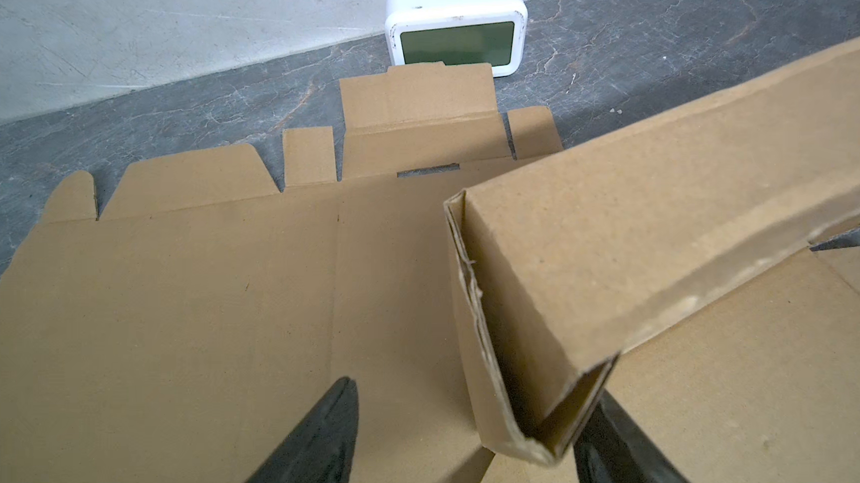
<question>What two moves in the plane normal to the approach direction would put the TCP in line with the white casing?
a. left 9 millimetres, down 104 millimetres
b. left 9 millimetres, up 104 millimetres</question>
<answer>b.</answer>
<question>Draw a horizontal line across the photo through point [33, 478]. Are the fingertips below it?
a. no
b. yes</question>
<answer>a.</answer>
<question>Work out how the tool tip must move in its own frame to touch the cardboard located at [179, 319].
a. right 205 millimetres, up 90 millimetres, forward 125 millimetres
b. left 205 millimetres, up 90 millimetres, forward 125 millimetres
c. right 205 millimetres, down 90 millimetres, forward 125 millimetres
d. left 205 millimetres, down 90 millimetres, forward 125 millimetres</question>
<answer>d.</answer>
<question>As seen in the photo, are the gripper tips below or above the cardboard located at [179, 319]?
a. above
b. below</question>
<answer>b.</answer>
